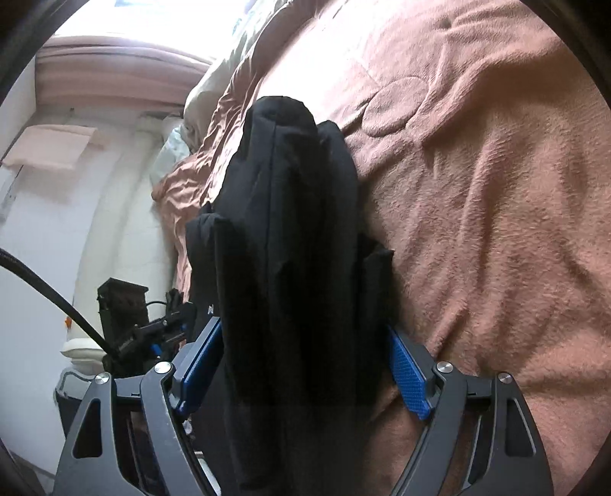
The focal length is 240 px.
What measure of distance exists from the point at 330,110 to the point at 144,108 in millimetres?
1602

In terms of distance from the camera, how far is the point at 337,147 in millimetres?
133

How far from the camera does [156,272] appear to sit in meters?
1.087

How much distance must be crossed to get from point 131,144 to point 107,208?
0.562 m

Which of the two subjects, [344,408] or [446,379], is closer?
[446,379]

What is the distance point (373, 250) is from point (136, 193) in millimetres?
1402

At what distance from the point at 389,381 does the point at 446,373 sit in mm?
39

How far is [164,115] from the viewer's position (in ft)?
3.720

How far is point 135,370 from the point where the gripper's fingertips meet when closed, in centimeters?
23.0

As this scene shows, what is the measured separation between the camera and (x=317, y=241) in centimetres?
11.7

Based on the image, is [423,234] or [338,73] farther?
[338,73]

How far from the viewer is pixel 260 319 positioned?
0.331ft

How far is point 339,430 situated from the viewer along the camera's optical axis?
0.309 ft

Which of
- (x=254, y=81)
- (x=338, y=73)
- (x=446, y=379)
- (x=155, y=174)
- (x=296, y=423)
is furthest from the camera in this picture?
(x=155, y=174)

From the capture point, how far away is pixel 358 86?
14.7 centimetres

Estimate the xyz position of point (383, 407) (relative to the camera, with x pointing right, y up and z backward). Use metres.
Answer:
(0.040, -0.071, -0.097)

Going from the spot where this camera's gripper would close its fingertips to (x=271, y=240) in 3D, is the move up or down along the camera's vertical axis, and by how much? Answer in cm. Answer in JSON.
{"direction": "up", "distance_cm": 4.7}

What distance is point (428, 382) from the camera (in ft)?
0.211

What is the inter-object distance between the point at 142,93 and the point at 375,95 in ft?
5.257

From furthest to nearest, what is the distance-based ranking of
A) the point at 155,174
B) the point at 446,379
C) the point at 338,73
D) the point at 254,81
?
the point at 155,174 → the point at 254,81 → the point at 338,73 → the point at 446,379

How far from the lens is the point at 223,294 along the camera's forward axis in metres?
0.095

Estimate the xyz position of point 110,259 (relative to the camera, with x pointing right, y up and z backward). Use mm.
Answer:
(-1060, 23, -984)

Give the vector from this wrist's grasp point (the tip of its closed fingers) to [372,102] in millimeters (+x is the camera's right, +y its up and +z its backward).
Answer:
(47, 149, -4)

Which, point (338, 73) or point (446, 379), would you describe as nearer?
point (446, 379)

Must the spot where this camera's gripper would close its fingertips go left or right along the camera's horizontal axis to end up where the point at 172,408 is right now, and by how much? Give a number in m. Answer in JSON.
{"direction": "left", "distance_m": 0.042}

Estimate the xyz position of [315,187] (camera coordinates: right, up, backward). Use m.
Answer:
(0.006, 0.040, -0.119)

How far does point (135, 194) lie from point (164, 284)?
1.792 feet
